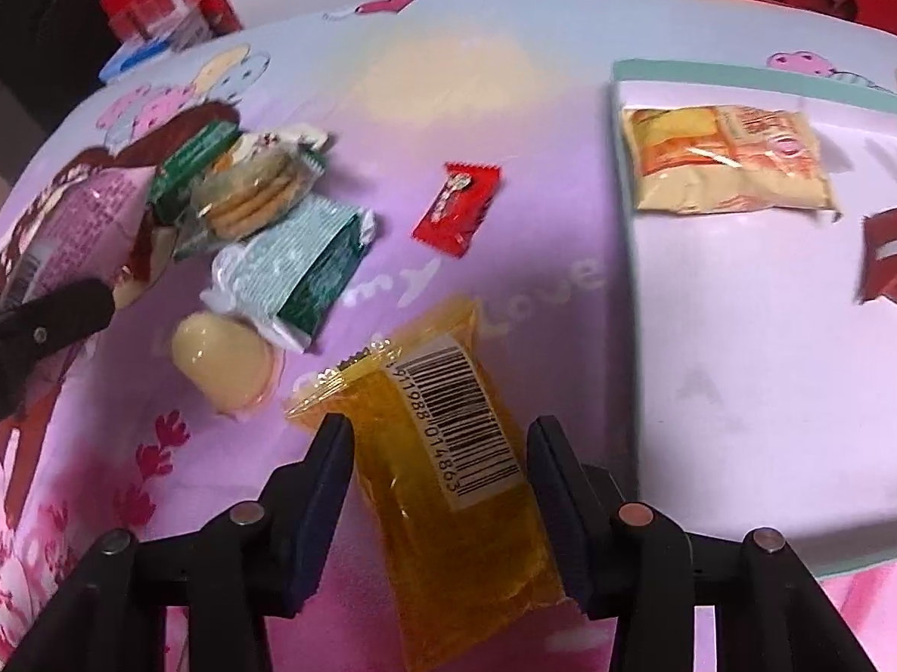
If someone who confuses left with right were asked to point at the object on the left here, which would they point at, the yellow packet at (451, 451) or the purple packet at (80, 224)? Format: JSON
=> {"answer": "the yellow packet"}
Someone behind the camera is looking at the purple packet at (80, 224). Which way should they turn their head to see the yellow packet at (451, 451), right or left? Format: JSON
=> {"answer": "right"}
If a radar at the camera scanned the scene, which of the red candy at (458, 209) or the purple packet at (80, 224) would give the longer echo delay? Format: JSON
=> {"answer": "the red candy"}
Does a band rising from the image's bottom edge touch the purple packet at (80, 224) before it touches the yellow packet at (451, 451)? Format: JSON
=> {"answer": "no"}
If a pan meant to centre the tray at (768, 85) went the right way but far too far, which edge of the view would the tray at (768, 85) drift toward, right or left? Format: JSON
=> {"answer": "left"}
